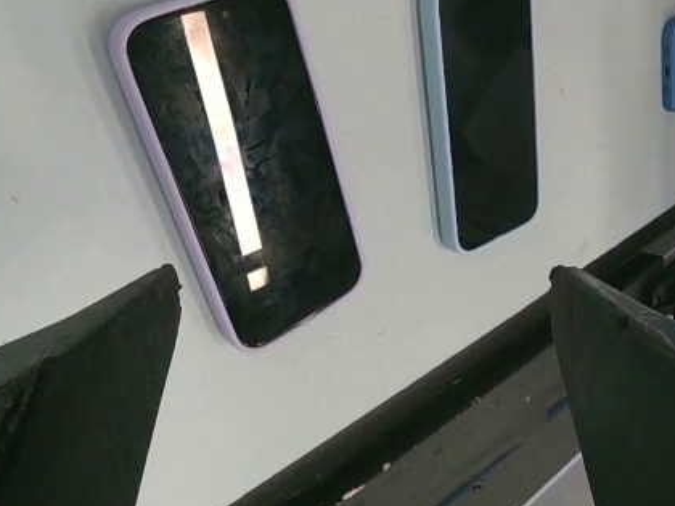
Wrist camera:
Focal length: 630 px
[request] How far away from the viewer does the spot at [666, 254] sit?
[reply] 51.3 centimetres
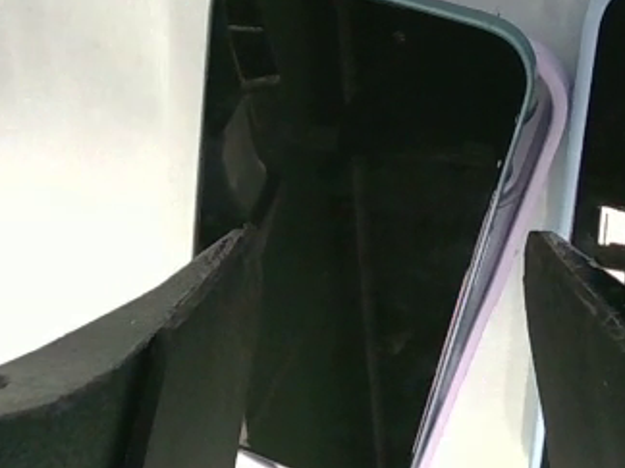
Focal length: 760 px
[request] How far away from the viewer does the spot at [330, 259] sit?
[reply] 18.6 centimetres
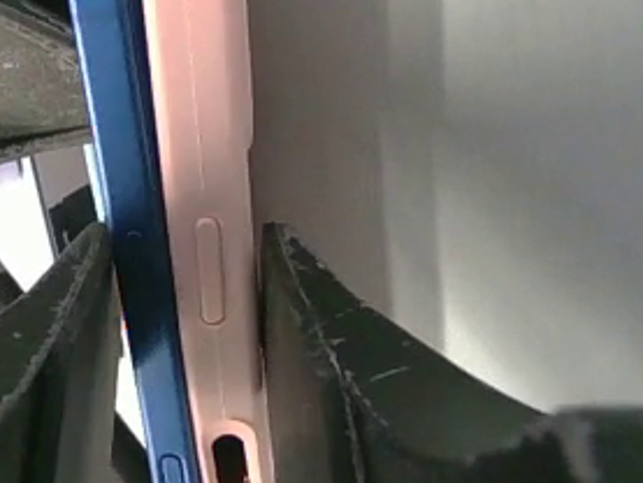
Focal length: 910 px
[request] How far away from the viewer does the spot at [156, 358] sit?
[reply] 14.3 centimetres
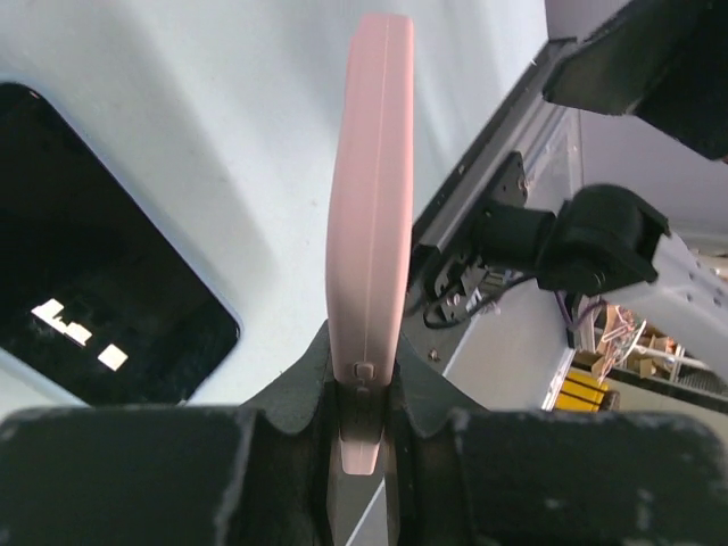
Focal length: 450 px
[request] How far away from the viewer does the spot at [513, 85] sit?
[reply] 46.0 centimetres
